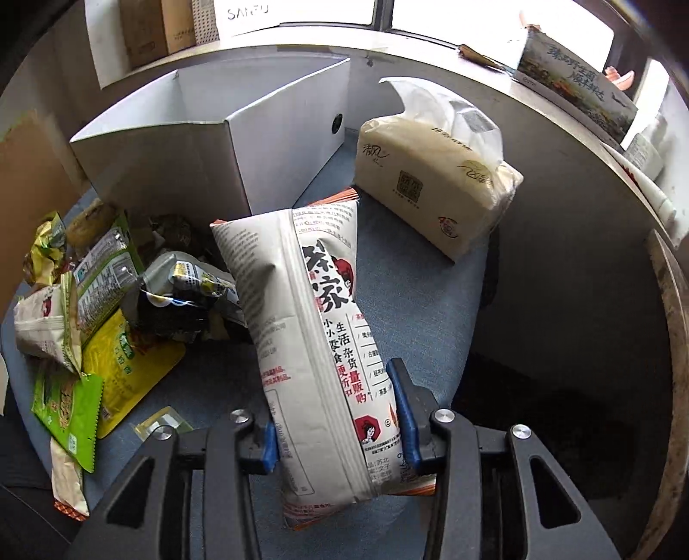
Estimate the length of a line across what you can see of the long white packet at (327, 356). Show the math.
Actual size ~ 4.4 cm
Opposite edges: (260, 374), (375, 344)
Apparent size = sqrt((375 - 260)**2 + (374 - 344)**2) = 119 px
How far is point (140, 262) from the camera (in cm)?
17.4
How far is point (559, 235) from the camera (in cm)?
29.6
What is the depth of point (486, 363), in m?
0.695
